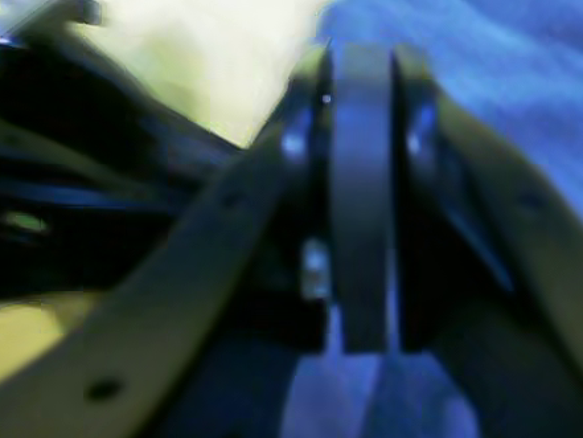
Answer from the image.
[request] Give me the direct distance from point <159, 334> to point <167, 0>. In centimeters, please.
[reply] I'd say 18.6 cm.
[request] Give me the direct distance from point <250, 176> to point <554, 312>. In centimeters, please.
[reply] I'd say 4.3 cm.
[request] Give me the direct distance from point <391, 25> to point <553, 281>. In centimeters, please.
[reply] I'd say 13.7 cm.
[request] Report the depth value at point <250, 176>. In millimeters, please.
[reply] It's 95 mm away.
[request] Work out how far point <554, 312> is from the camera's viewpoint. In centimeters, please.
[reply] Its depth is about 6.7 cm.
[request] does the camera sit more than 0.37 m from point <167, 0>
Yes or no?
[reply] no
